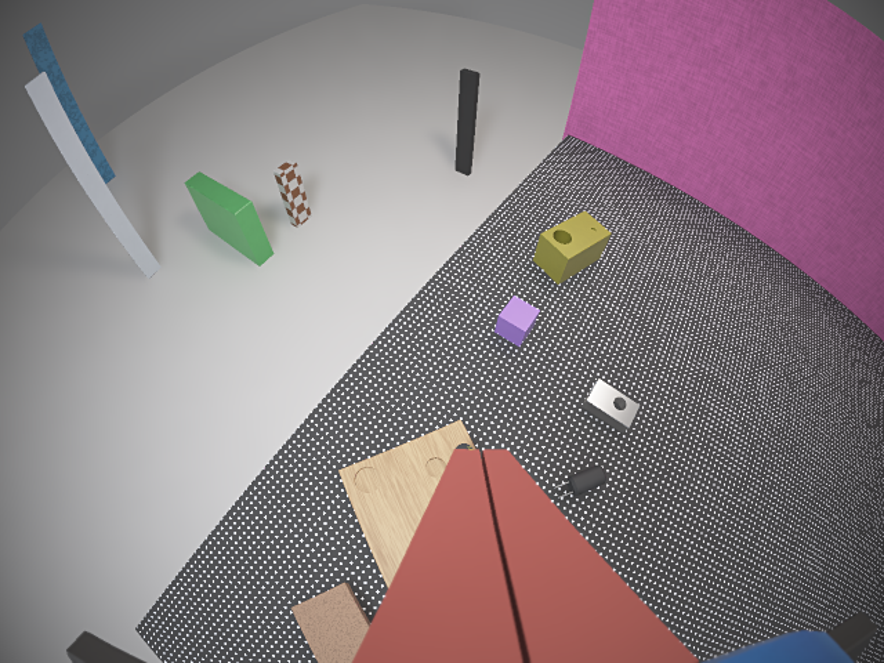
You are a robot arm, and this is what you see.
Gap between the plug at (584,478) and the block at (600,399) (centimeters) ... 5.9 cm
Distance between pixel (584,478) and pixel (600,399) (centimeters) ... 10.2 cm
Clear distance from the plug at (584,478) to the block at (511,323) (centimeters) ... 18.0 cm
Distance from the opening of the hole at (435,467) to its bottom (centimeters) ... 0.6 cm
